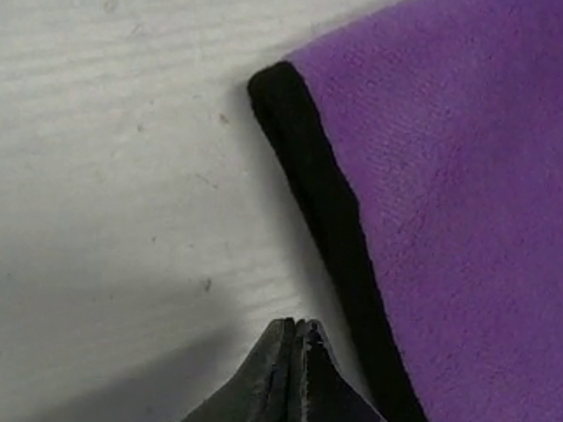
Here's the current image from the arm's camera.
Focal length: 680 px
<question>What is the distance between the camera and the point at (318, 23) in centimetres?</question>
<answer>17.7 centimetres.</answer>
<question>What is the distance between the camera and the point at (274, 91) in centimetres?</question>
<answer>16.3 centimetres.</answer>
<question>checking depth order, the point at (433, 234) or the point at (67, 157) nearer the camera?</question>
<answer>The point at (67, 157).</answer>
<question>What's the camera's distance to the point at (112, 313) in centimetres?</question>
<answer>15.5 centimetres.</answer>
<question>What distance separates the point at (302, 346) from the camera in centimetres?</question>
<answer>12.5 centimetres.</answer>
